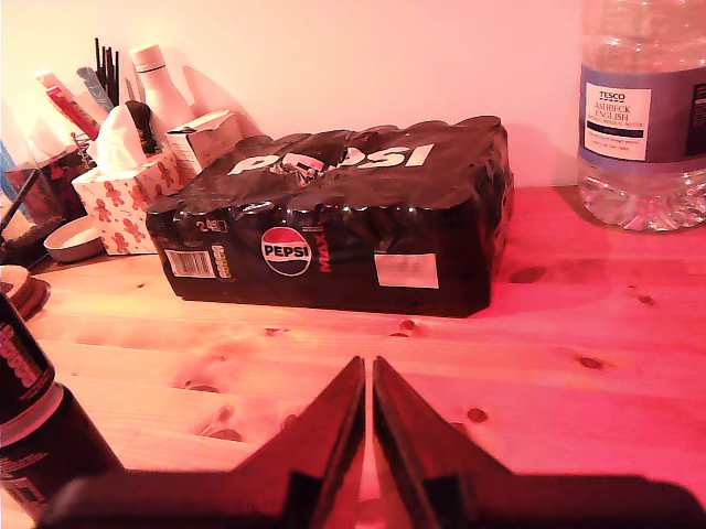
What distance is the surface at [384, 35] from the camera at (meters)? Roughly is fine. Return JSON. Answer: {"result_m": 0.65}
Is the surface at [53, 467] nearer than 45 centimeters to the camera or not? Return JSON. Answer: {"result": true}
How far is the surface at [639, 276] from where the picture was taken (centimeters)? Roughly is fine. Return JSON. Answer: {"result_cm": 50}
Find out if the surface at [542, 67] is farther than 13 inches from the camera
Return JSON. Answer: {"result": true}
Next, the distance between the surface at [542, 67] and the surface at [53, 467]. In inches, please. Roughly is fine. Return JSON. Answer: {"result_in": 25}
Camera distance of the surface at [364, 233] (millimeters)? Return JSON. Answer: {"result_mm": 480}
